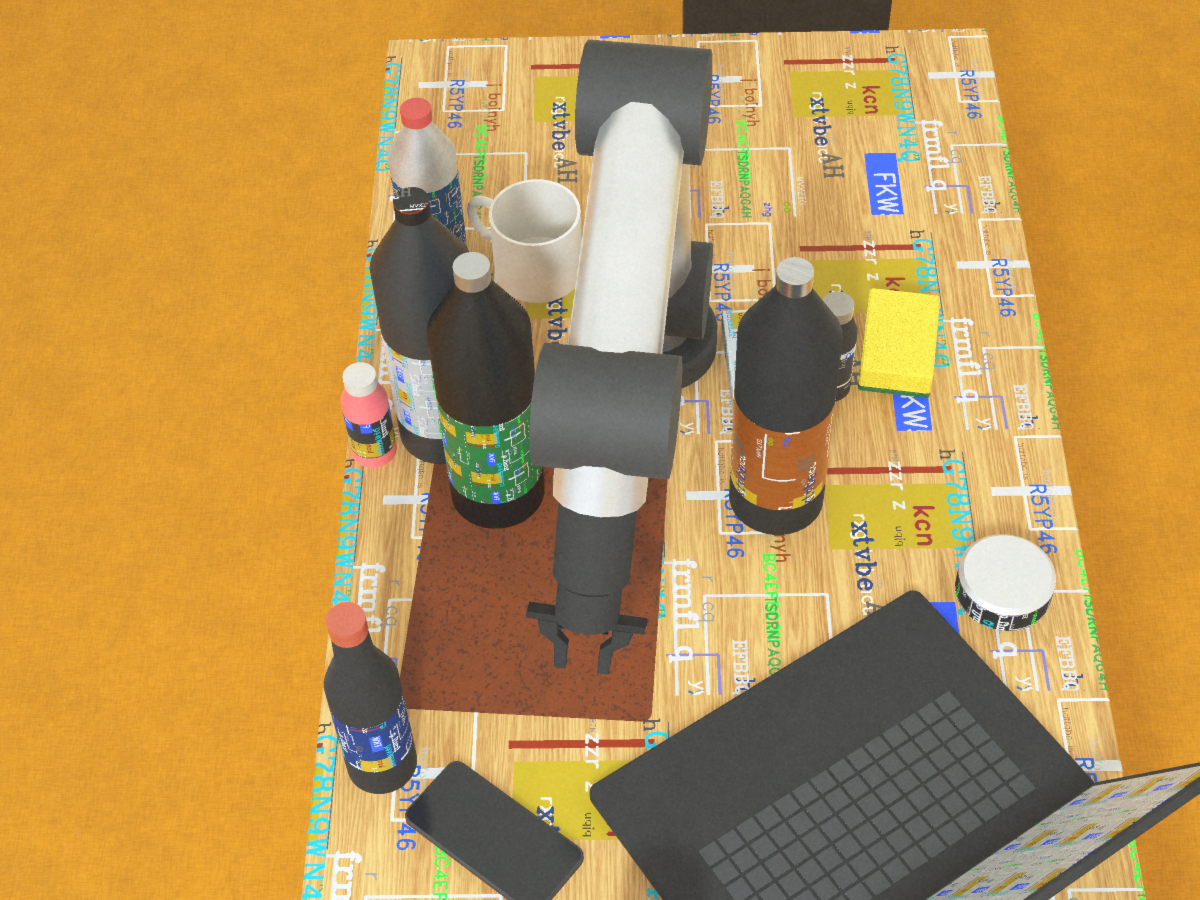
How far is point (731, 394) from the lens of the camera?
1810 millimetres

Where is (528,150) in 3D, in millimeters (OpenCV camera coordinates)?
(-77, -324, 2037)

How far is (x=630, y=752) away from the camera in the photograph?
1.600 metres

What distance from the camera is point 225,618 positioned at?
2.477 meters

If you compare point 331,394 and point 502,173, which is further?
point 331,394

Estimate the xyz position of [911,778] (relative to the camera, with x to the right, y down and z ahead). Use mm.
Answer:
(259, 273, 1564)

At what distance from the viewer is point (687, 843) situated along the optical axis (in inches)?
60.45

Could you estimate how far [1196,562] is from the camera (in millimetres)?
2491

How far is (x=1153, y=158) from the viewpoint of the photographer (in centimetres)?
294.0

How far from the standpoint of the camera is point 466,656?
1.659 m

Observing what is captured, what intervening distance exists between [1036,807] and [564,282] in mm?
700

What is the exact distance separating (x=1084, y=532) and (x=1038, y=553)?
0.895 meters

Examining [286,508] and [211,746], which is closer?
[211,746]

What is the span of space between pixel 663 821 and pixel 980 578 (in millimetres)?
358

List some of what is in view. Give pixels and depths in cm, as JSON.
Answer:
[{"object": "sponge", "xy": [899, 343], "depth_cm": 181.9}, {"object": "phone", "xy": [493, 835], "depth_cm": 154.8}]

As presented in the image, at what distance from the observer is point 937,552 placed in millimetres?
1713

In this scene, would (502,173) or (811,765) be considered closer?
(811,765)

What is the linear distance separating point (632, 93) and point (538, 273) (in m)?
0.413
